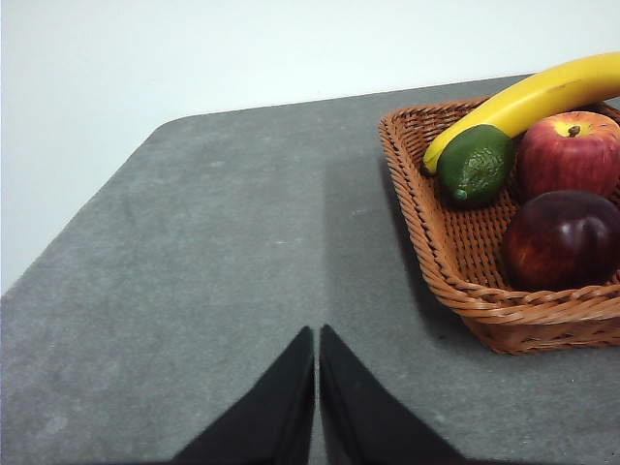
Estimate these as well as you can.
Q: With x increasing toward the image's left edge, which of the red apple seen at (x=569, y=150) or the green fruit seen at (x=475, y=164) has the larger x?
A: the green fruit
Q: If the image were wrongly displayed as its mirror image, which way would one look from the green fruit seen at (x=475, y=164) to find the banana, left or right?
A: left
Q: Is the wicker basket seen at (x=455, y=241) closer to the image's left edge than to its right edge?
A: no
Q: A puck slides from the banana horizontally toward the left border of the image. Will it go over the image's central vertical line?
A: yes
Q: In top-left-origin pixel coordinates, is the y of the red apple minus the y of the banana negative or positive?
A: positive
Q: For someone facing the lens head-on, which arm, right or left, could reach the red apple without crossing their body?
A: left
